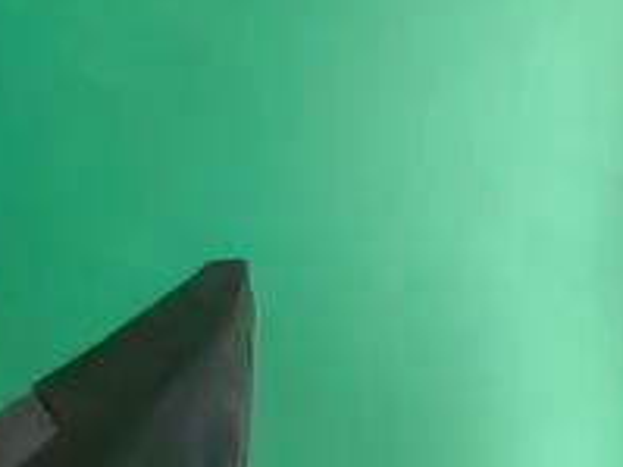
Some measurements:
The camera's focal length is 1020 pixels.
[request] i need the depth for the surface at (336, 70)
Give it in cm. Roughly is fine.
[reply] 21 cm
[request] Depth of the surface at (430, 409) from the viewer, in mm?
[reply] 208 mm
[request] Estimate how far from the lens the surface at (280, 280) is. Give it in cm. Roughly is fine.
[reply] 21 cm
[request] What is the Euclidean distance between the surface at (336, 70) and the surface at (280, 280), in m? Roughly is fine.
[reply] 0.04 m
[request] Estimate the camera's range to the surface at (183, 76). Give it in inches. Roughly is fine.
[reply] 8 in
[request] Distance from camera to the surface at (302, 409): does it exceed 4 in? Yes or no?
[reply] yes
